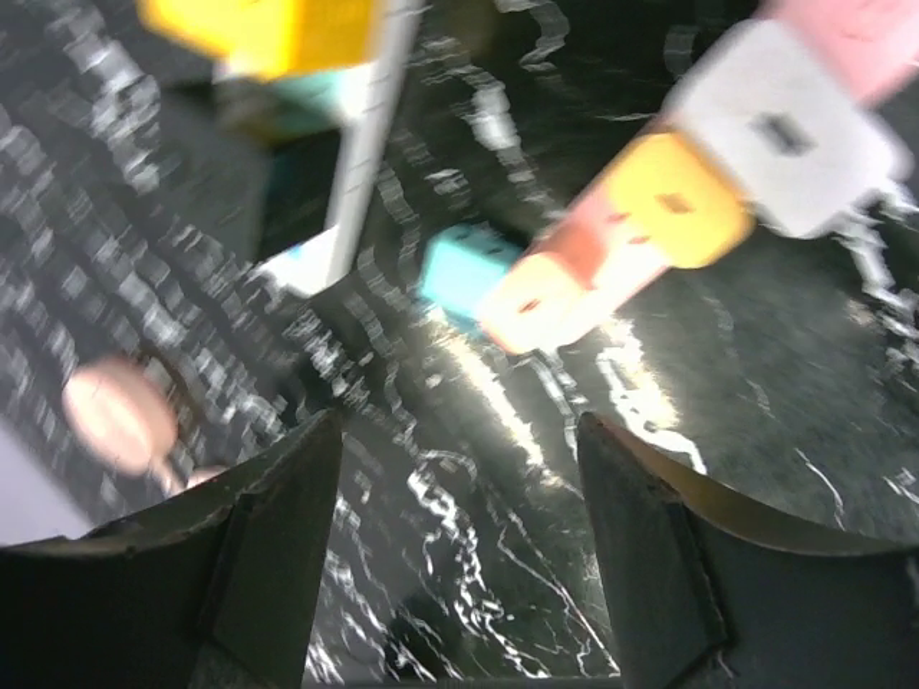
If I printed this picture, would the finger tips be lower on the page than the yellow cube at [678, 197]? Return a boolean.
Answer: True
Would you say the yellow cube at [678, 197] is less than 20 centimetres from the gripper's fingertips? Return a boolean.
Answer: True
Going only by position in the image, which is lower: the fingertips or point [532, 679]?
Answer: Point [532, 679]
